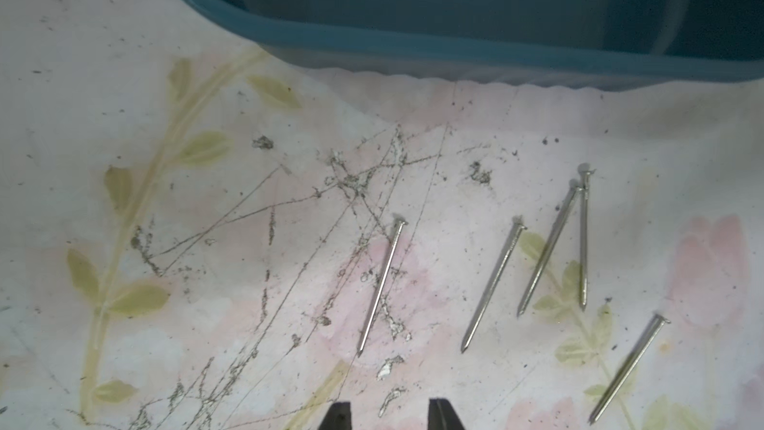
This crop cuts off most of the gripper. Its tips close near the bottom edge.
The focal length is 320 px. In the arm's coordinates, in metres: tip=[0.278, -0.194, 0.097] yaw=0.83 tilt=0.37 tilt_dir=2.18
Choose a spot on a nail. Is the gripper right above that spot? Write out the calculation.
Nail: pixel (658, 320)
Going straight down, the gripper lands at: (378, 318)
Error right in the picture ≈ 0.167 m
Error up in the picture ≈ -0.007 m
Picture right, in the arm's axes = (cos(yaw), sin(yaw)) = (cos(0.83), sin(0.83)) = (0.675, 0.738)
Picture up, in the arm's axes = (-sin(yaw), cos(yaw)) = (-0.738, 0.675)
Move = error right × picture right + error up × picture up = 0.167 × (0.675, 0.738) + (-0.007) × (-0.738, 0.675) = (0.118, 0.119) m
Goal = tip + move = (0.278, -0.194) + (0.118, 0.119) = (0.396, -0.075) m
Length of the move = √(0.118² + 0.119²) = 0.168 m
Lined up (within 0.02 m)? 0.168 ≥ 0.02, so no
